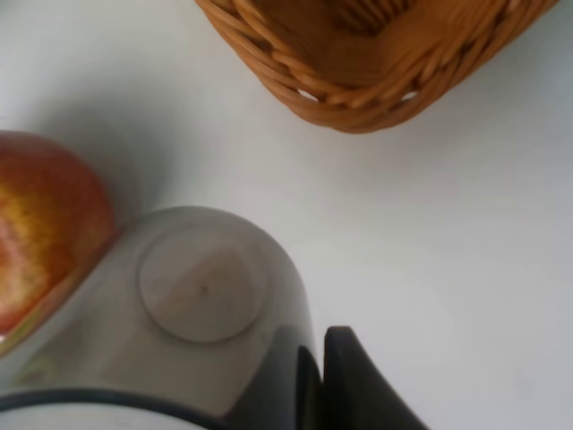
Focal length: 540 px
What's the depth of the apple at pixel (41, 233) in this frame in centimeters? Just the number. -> 19.1
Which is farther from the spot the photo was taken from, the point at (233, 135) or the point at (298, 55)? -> point at (233, 135)
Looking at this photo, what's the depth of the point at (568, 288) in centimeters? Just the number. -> 24.9
